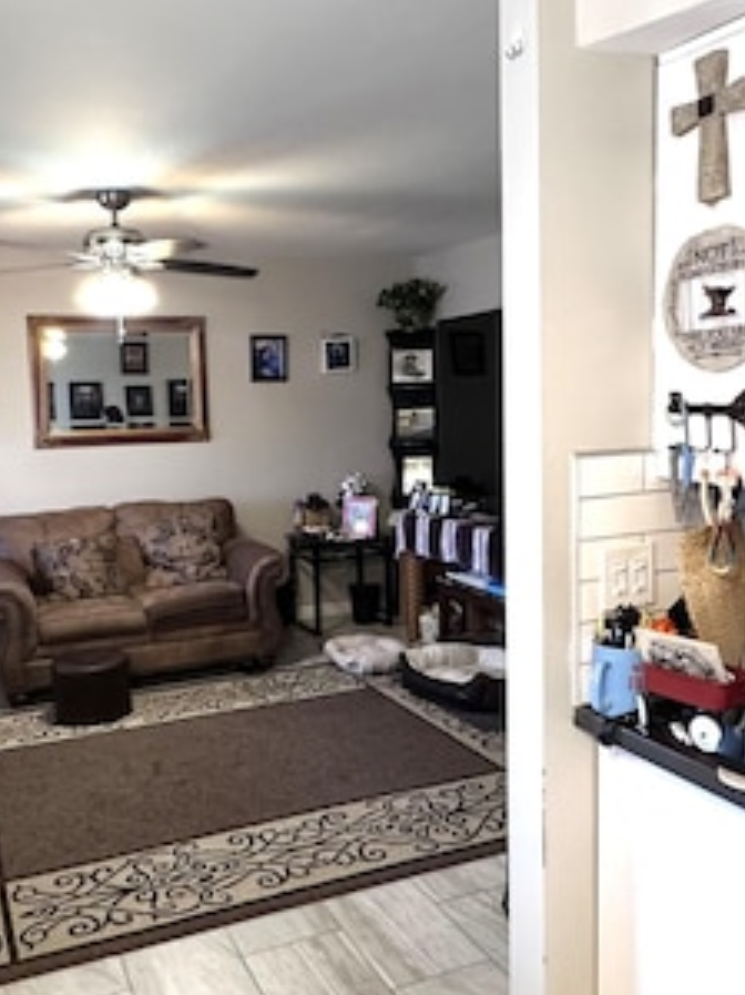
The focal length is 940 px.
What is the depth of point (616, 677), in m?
1.714
